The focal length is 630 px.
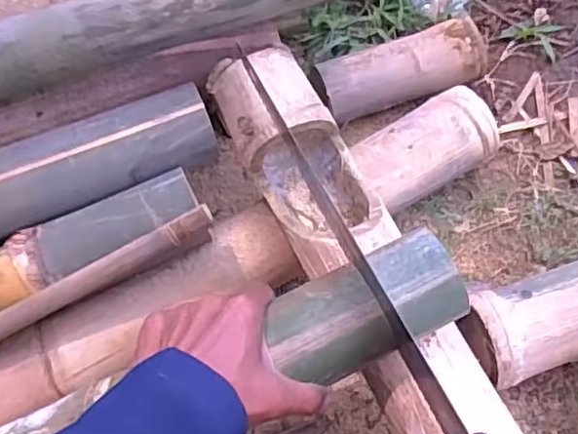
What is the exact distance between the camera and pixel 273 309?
17.58 inches

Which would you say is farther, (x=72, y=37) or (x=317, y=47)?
(x=317, y=47)

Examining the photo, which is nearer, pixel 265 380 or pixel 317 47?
pixel 265 380

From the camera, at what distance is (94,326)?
0.57m

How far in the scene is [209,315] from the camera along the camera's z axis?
42.0 centimetres

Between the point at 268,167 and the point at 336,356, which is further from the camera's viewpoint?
the point at 268,167

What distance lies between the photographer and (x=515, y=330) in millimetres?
515

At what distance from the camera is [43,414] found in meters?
0.45

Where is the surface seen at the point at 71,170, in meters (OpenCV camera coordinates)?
(-0.188, -0.041, 0.570)

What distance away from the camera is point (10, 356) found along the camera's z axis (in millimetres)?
556

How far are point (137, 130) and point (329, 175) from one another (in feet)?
0.59

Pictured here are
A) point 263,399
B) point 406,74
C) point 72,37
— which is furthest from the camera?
point 406,74

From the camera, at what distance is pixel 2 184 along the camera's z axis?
56.2 cm

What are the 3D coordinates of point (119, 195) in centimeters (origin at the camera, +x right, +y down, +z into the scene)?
(-14.8, -1.9, 57.2)

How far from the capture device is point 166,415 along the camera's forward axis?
0.34m

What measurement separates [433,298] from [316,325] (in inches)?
3.24

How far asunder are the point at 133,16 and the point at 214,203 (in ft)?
0.81

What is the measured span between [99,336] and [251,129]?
8.86 inches

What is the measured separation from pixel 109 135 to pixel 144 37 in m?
0.09

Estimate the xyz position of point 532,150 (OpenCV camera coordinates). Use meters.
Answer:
(0.295, -0.080, 0.740)

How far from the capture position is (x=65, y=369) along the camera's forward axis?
563mm

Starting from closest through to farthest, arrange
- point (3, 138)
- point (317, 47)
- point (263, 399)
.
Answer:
point (263, 399), point (3, 138), point (317, 47)

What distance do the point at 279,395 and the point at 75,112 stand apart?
13.92 inches
